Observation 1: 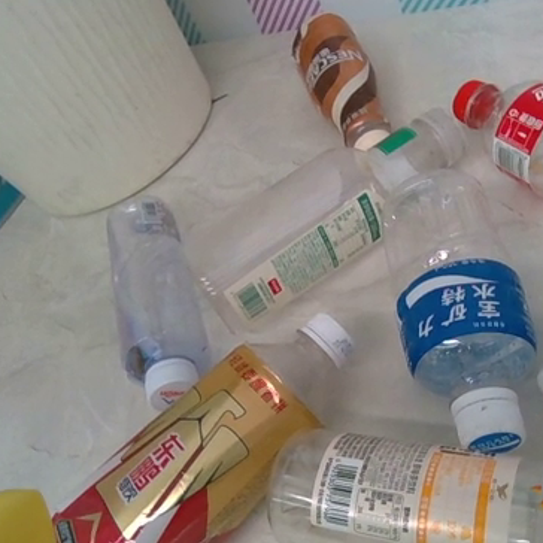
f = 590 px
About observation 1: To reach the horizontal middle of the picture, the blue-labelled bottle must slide left.
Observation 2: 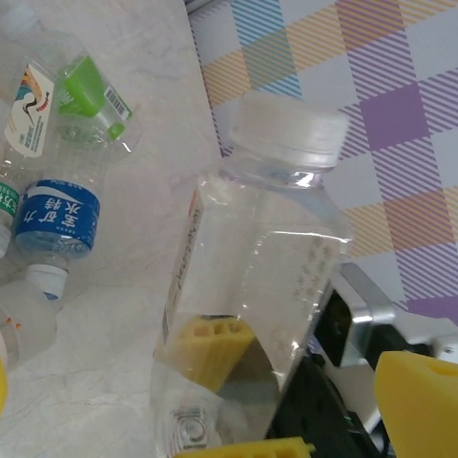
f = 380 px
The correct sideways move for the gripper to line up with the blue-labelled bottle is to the left.
